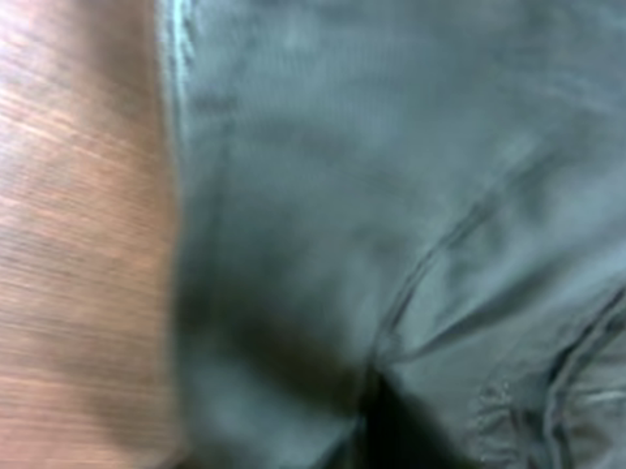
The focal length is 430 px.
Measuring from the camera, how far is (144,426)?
3.89 inches

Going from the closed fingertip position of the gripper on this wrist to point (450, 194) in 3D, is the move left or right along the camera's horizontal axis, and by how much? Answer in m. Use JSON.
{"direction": "right", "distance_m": 0.027}

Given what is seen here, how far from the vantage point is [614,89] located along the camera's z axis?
8.6 cm

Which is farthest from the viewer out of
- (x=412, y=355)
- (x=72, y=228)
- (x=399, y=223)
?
(x=412, y=355)

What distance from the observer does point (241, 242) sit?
0.077 meters

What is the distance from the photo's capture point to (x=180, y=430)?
4.05 inches

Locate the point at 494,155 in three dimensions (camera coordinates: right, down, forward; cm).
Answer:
(3.8, -1.6, 8.6)

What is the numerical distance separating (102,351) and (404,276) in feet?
0.207

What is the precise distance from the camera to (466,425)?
5.14 inches

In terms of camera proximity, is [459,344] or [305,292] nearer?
[305,292]

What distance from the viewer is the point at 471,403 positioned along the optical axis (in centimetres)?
12.8

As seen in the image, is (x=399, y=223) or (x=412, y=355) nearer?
(x=399, y=223)

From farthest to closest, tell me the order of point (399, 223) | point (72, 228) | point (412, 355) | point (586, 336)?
1. point (586, 336)
2. point (412, 355)
3. point (399, 223)
4. point (72, 228)

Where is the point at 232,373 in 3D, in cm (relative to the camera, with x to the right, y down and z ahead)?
(-1.7, 3.0, 9.3)

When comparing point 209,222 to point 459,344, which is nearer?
point 209,222

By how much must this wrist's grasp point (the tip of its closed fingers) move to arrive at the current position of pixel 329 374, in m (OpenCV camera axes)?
(0.003, -0.001, 0.003)

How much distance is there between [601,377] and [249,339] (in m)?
0.136

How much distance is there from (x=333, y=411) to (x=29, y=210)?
75mm

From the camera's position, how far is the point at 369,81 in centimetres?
6.7

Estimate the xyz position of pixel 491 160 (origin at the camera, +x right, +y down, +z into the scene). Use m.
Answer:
(0.037, -0.015, 0.087)

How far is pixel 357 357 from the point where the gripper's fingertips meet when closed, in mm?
11

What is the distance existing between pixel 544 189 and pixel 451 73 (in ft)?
0.141

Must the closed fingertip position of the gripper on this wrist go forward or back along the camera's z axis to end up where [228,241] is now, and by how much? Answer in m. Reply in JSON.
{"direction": "back", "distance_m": 0.019}

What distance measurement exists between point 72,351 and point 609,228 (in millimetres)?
131

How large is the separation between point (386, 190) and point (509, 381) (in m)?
0.086

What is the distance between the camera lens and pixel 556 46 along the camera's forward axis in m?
0.076

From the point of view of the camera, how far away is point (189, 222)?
71 millimetres
